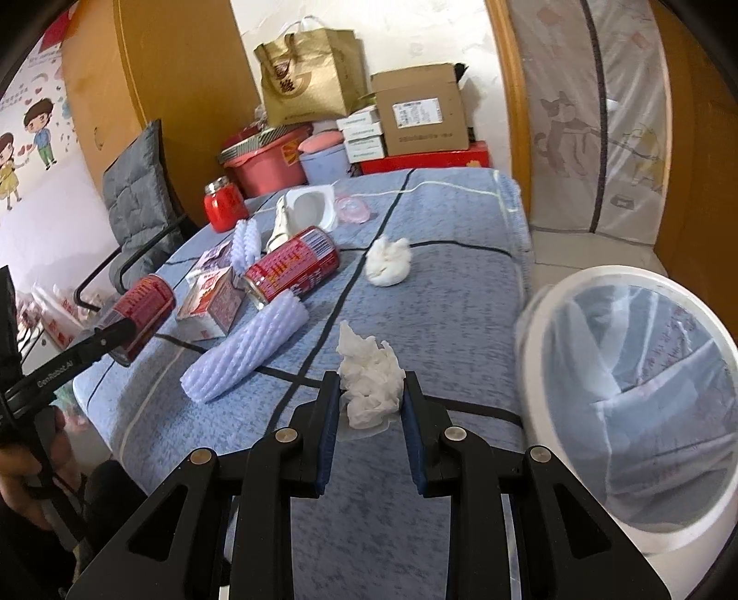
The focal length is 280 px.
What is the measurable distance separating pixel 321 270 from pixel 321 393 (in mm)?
170

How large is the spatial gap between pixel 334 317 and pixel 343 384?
123 millimetres

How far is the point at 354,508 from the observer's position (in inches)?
4.60

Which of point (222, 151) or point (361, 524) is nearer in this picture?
point (361, 524)

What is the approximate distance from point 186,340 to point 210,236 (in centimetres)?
33.7

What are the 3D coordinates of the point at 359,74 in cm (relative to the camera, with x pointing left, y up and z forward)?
(2.3, 75.9, 68.0)

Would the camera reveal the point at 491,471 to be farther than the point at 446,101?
No

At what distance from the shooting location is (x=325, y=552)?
101mm

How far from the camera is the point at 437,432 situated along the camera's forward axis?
3.19 inches

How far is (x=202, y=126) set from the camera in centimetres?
70.5

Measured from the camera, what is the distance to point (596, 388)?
0.239 metres

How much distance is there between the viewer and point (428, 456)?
71mm

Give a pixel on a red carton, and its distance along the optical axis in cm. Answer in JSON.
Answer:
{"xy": [214, 306], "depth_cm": 24.2}

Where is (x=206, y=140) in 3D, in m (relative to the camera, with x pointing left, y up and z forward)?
(0.556, 0.592, 0.740)

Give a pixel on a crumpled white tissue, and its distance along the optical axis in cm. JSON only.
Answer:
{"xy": [369, 374], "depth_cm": 10.9}

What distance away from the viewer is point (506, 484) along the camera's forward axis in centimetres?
6.2

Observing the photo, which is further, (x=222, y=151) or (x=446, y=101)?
(x=222, y=151)

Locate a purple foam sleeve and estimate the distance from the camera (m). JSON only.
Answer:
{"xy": [244, 356], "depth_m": 0.192}

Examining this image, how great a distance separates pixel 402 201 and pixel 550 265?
35.98 inches

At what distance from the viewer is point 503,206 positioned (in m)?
0.334

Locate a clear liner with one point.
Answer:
(645, 392)
